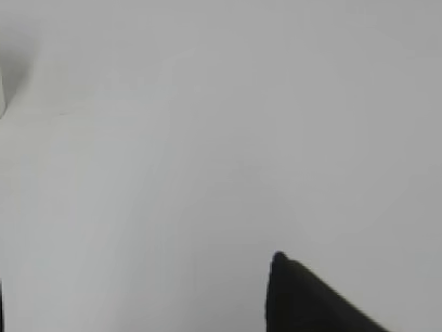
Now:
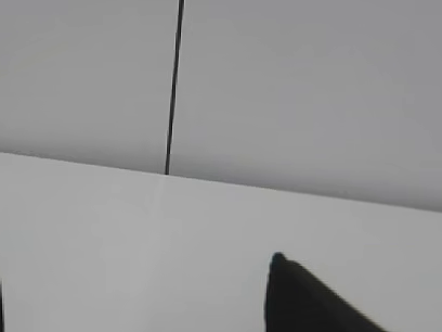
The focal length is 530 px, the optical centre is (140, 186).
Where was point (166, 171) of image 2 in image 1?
out of view
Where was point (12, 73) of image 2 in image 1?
out of view
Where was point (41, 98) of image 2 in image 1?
out of view
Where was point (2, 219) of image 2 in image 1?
out of view
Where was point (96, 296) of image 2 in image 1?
out of view
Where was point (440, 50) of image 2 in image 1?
out of view
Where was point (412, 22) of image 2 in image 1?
out of view
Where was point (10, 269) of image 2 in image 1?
out of view
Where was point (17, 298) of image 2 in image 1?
out of view
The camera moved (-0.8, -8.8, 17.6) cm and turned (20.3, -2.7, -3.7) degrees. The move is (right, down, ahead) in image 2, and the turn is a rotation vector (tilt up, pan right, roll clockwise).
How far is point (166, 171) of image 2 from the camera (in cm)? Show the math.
In image 1: out of view, so can't triangulate
Depth by eye ≈ 58.1 cm
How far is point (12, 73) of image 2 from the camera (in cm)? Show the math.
In image 1: out of view, so can't triangulate
Depth by eye ≈ 53.5 cm
